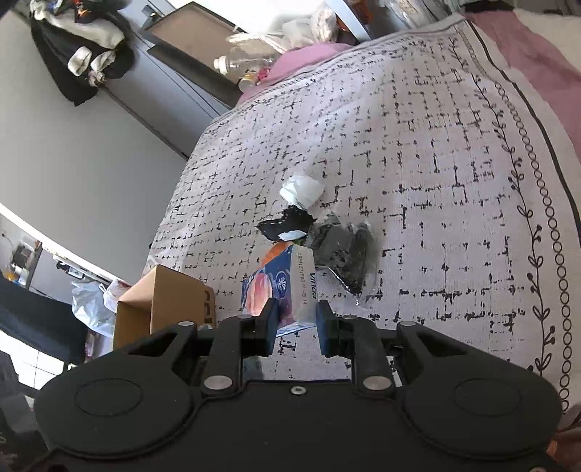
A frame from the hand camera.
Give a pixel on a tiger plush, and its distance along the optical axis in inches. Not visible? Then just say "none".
none
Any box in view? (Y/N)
Y
